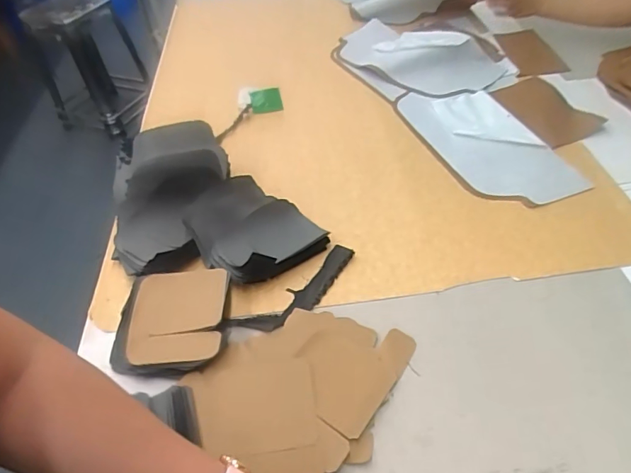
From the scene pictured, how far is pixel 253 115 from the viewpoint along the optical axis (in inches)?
35.87

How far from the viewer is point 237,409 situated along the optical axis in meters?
0.49

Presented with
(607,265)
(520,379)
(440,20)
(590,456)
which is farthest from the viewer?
(440,20)

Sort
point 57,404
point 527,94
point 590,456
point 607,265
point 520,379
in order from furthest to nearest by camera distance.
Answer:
point 527,94 → point 607,265 → point 520,379 → point 590,456 → point 57,404

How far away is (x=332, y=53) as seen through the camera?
1.04 metres

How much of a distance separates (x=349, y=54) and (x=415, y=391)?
33.15 inches

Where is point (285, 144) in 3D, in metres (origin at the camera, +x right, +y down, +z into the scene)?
(-0.053, -0.165, 0.840)

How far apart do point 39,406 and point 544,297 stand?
54.8 centimetres

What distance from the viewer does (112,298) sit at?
2.061ft

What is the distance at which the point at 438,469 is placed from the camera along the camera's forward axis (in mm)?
457

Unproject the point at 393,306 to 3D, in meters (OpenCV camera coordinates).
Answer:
(0.100, 0.090, 0.590)

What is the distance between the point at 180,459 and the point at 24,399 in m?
0.12

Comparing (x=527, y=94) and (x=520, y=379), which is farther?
(x=527, y=94)

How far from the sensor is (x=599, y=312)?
55.8 cm

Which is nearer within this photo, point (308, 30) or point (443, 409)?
point (443, 409)

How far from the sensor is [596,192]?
27.33 inches

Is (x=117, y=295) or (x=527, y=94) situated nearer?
(x=117, y=295)

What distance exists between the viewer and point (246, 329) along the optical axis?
58.0 centimetres

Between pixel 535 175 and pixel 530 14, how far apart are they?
0.53 metres

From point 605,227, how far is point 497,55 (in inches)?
20.69

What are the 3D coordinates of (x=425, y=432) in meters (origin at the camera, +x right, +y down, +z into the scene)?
(0.116, 0.207, 0.484)

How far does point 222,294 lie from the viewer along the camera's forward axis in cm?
59.0

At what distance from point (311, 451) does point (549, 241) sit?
430 mm
